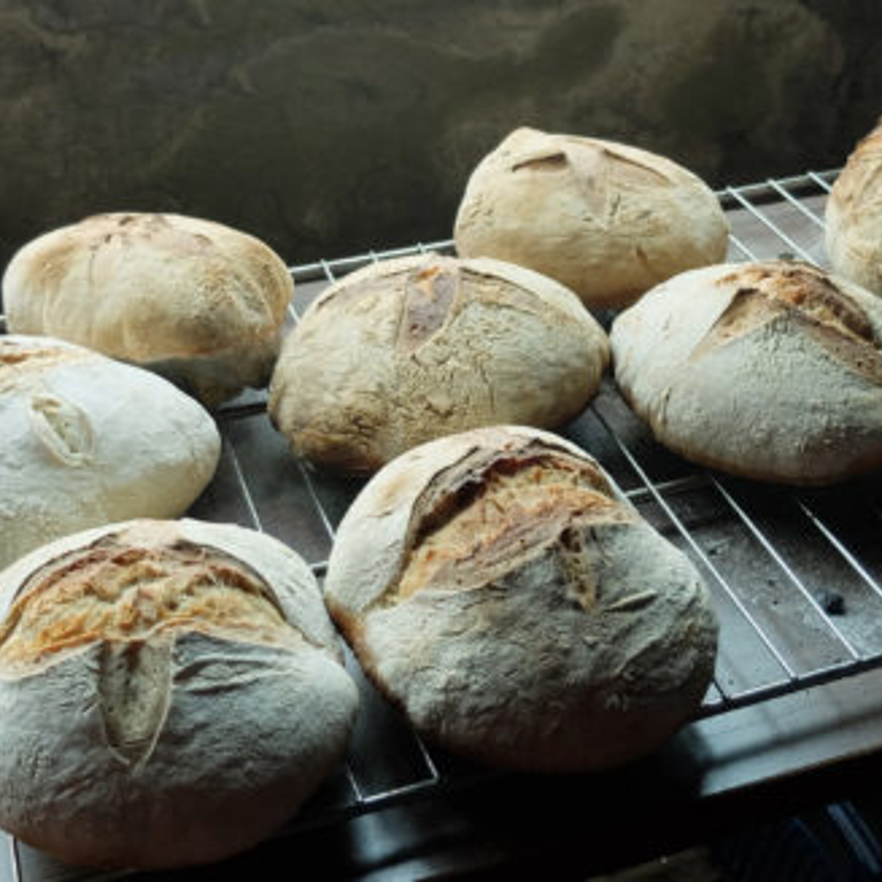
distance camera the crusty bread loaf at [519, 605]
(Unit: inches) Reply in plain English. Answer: Looking through the camera, the crusty bread loaf at [519, 605] is about 49.6 inches away.
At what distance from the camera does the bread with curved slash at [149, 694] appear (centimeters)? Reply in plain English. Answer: The bread with curved slash at [149, 694] is at a depth of 120.8 centimeters.
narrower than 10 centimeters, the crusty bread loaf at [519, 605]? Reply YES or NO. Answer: NO
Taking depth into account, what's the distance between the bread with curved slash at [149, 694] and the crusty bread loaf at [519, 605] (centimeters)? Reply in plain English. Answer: Measured point to point, the bread with curved slash at [149, 694] and the crusty bread loaf at [519, 605] are 20.6 centimeters apart.
